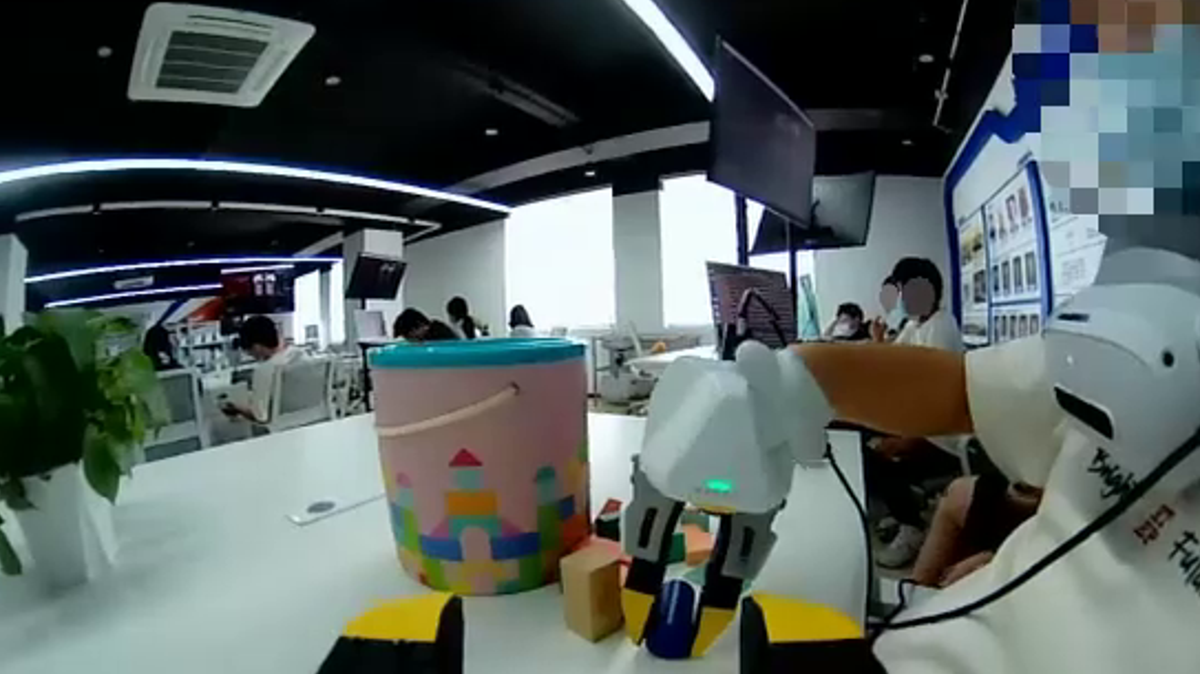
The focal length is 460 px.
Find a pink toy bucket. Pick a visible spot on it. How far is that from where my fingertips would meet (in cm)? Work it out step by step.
Where the fingertips would meet: pixel (581, 576), depth: about 12.4 cm
Pink toy bucket: pixel (482, 418), depth: about 33.2 cm
Forward = object depth - fingertip depth = 33.2 - 12.4 = 20.8 cm
Right of the fingertips: about -7.6 cm
Down from the fingertips: about -3.5 cm
Total distance = sqrt(forward^2 + right^2 + down^2) = sqrt(20.8^2 + (-7.6)^2 + (-3.5)^2) = 22.4 cm
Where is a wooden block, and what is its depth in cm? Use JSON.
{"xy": [591, 569], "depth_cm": 29.1}
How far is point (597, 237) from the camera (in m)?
5.217
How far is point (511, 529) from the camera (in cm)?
35.2
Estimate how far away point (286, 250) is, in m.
5.687
